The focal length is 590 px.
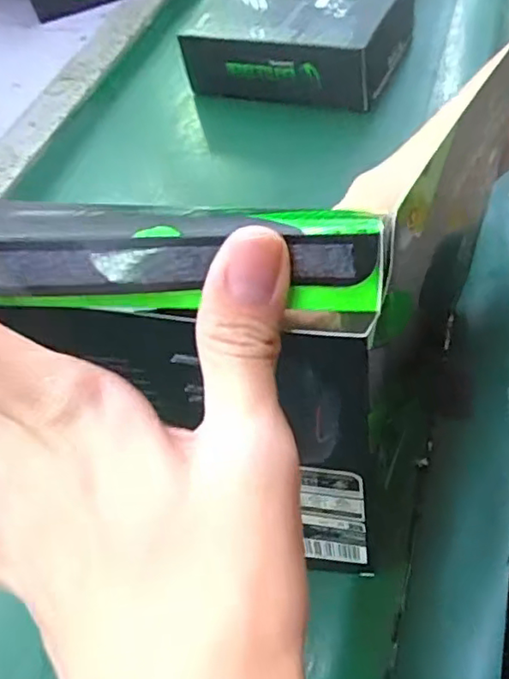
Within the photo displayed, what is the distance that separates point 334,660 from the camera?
267mm

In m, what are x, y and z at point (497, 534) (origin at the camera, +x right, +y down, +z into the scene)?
(0.129, 0.104, 0.290)

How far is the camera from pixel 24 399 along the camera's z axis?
0.469ft

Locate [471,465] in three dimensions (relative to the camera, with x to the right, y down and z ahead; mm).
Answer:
(125, 73, 321)

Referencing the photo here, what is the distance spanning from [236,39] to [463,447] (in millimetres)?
433

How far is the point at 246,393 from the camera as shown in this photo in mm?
141

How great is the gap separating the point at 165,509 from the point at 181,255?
2.49 inches

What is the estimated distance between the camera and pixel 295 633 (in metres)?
0.125

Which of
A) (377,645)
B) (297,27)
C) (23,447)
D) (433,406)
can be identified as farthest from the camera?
(297,27)

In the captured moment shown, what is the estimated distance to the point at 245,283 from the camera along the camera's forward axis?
0.479ft

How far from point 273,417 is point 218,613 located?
0.045 m

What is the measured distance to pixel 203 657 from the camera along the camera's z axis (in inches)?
4.72

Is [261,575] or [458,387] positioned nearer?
[261,575]

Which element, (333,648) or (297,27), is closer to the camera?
(333,648)

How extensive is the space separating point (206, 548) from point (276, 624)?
0.023 metres

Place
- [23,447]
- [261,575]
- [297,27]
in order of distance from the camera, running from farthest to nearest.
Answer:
[297,27]
[23,447]
[261,575]

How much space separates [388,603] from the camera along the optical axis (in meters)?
0.280

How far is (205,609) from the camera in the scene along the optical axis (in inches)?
4.85

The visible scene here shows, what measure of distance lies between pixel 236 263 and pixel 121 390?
42 millimetres

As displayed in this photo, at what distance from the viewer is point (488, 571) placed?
0.278 meters

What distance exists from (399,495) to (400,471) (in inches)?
0.56

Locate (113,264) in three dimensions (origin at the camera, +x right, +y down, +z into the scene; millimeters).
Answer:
(-35, -18, 161)
